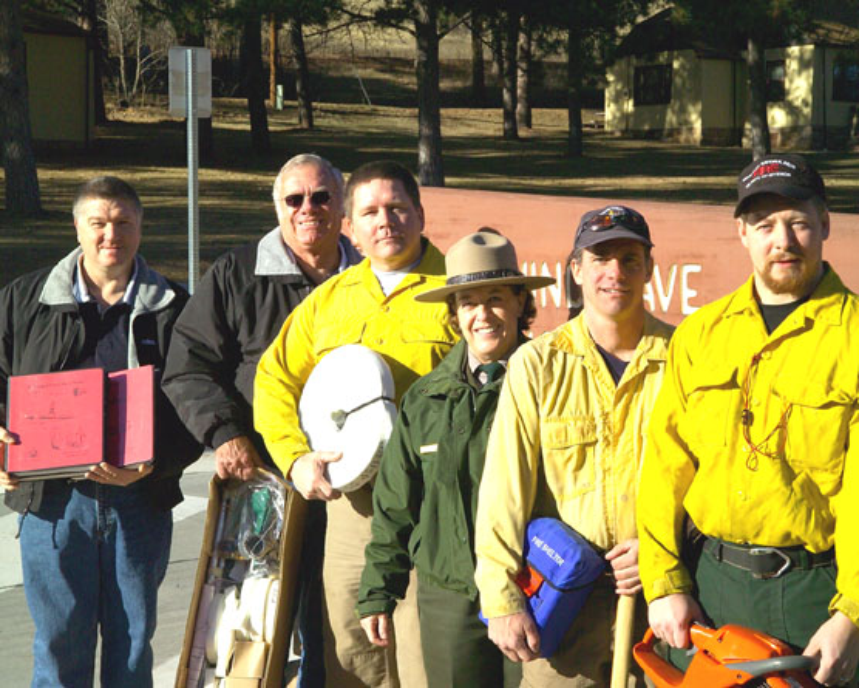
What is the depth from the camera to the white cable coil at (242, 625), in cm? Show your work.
Opposite edges: (253, 576), (230, 679)
Physical size parallel to the image plane: about 36.2 cm
Size in the image = sqrt((253 - 230)^2 + (679 - 576)^2) = 106 px
Focal length: about 1250 px
Depth = focal length * physical size / size in the image = 1250 * 36.2 / 106 = 426.9 cm
